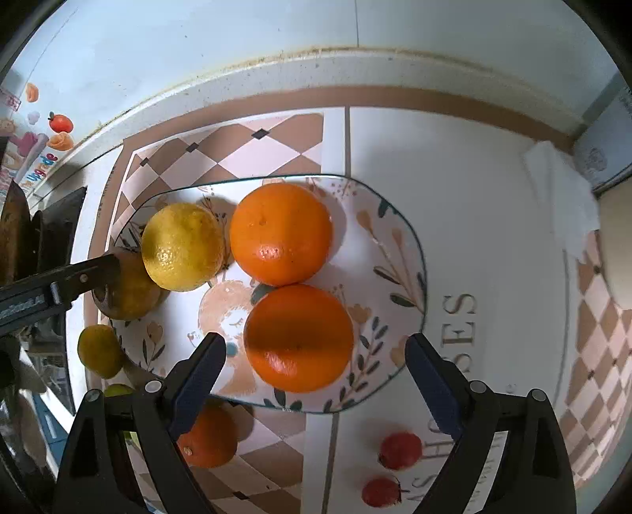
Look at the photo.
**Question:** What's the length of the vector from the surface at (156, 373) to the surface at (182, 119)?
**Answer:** 280 mm

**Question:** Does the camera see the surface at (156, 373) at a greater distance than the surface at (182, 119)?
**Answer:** No

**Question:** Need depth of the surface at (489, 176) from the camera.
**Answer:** 165 mm

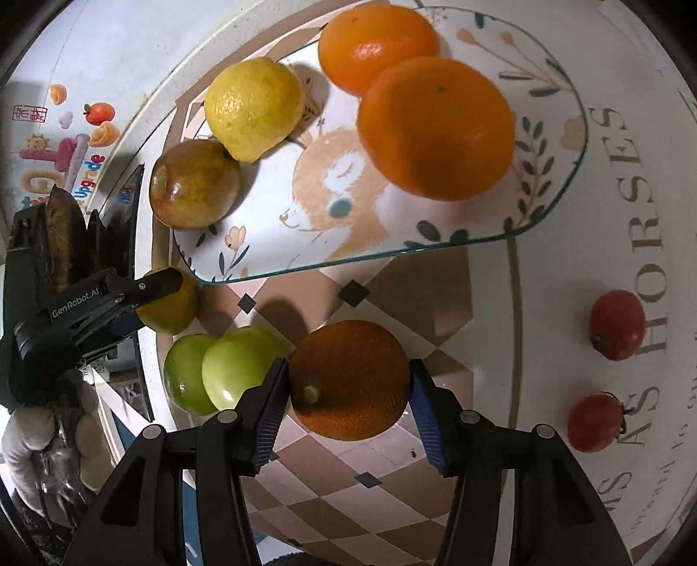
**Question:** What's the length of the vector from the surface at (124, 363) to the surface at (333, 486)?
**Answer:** 399 mm

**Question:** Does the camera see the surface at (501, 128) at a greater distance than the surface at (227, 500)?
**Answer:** Yes

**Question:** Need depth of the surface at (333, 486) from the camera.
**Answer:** 152 mm

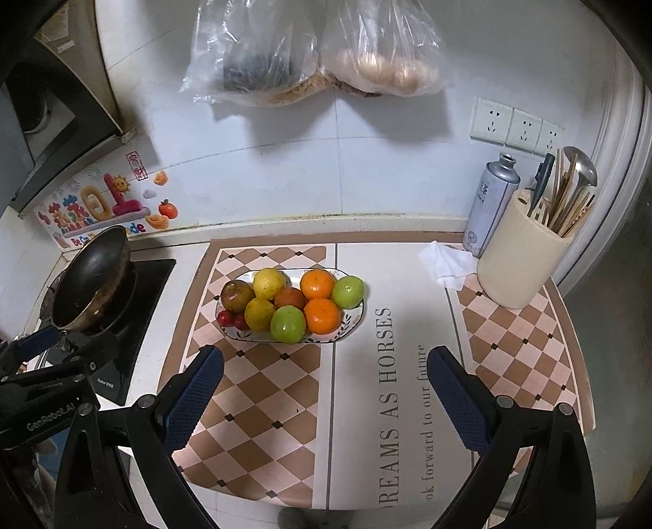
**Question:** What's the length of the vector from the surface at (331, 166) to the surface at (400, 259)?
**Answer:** 237 mm

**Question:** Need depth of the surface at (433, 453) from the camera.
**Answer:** 280 mm

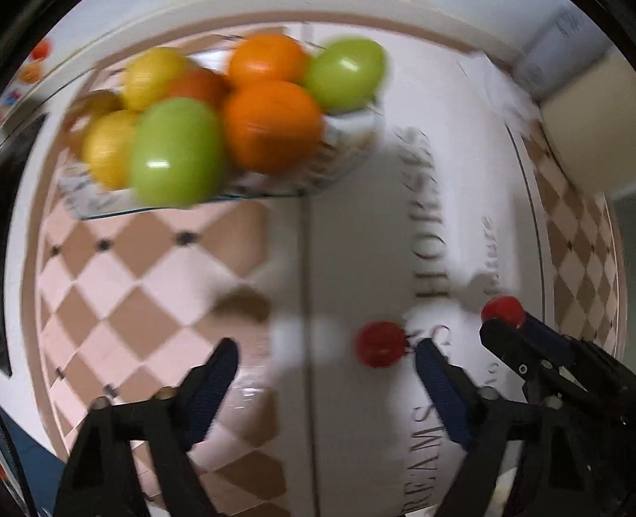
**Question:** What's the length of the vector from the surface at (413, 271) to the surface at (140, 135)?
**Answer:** 182 mm

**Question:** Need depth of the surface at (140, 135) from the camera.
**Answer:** 91 mm

